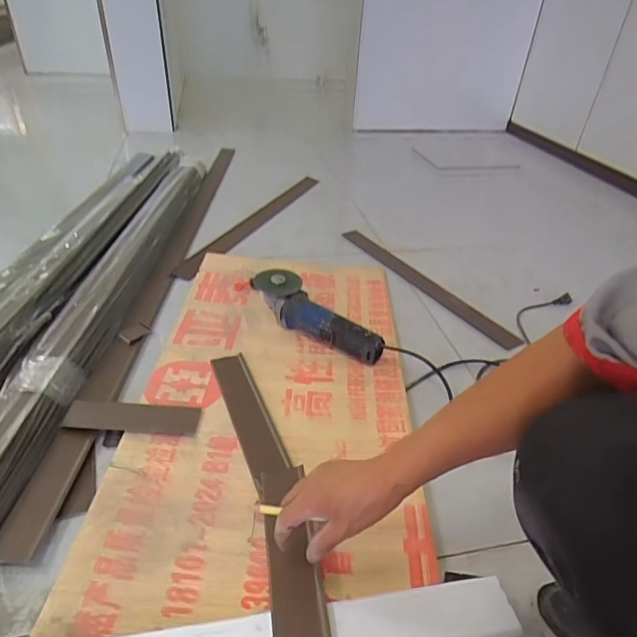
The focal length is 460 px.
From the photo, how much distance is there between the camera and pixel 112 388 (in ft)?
2.763

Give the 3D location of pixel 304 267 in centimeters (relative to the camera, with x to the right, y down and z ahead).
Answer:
(-3.8, -14.3, 130.5)

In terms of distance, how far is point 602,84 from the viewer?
195.5cm

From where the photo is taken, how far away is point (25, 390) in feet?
2.412

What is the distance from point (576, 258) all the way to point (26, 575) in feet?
5.892

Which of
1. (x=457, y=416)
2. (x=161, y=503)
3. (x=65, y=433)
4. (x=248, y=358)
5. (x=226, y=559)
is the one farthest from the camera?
(x=248, y=358)

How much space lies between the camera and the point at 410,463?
1.450 feet

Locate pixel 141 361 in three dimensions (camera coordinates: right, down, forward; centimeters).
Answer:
(-34.6, 8.4, 90.1)

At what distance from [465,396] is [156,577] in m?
0.423

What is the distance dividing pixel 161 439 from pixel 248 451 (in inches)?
5.38

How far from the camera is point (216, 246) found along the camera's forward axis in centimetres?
154.4

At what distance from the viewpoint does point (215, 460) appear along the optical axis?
69.0cm

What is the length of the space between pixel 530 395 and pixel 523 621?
12.82 inches

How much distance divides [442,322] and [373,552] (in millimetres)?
580

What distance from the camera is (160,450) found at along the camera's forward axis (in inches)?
27.46

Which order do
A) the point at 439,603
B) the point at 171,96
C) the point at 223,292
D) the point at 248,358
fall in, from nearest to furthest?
the point at 439,603
the point at 248,358
the point at 223,292
the point at 171,96

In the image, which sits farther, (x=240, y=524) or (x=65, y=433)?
(x=65, y=433)

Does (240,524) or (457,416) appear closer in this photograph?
(457,416)

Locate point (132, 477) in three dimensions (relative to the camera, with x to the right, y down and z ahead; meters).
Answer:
(-0.265, 0.226, 0.657)

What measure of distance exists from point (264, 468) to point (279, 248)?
3.088ft

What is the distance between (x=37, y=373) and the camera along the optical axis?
0.768m

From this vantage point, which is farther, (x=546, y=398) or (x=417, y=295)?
(x=417, y=295)

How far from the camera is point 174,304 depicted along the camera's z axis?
109.9cm
